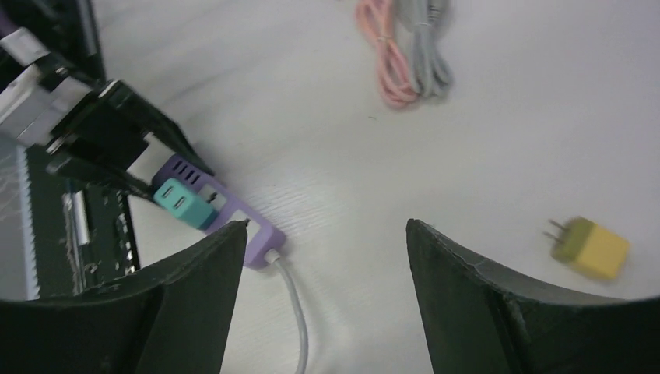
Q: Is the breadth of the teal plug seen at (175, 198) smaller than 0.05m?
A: Yes.
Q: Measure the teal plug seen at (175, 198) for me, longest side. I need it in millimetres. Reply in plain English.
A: The longest measurement of the teal plug seen at (175, 198) is around 57mm.
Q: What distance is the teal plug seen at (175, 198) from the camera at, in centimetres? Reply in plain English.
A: The camera sees the teal plug seen at (175, 198) at a depth of 30.2cm.
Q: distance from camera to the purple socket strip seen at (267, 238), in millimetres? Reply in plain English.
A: The purple socket strip seen at (267, 238) has a depth from the camera of 321mm.
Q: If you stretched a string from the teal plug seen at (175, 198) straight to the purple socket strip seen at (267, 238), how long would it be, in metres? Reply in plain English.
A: distance from the teal plug seen at (175, 198) to the purple socket strip seen at (267, 238) is roughly 0.090m
